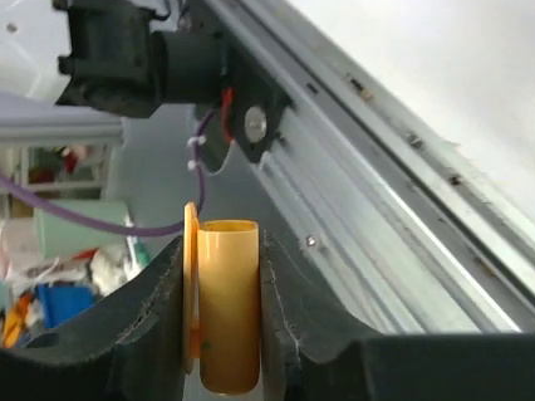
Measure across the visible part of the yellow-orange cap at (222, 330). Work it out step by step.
Physical size ≈ 4.1 cm
Opposite edges: (222, 220), (222, 395)
Size in pixels = 395 - 220 = 175 px
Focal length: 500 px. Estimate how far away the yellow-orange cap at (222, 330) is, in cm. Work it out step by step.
Depth = focal length * physical size / size in pixels = 500 * 4.1 / 175 = 11.7 cm
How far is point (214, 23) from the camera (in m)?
0.44
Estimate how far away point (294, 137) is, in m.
0.36
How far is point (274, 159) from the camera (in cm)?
38.6
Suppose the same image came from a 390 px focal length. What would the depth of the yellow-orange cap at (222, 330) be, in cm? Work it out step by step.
Depth = focal length * physical size / size in pixels = 390 * 4.1 / 175 = 9.1 cm
